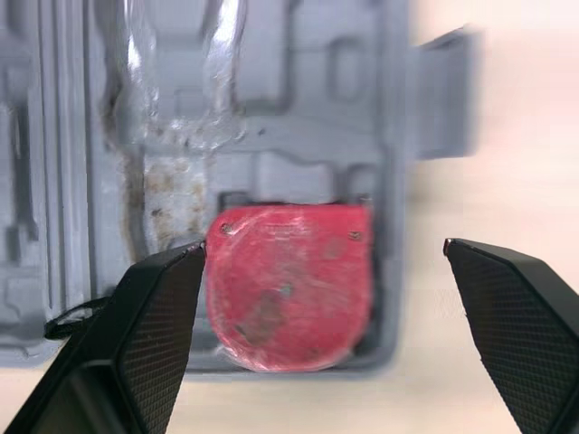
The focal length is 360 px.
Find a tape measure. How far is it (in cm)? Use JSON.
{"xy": [289, 299], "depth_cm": 13.0}
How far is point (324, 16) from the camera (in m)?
0.135
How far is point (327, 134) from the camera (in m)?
0.137
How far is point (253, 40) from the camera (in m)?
0.136
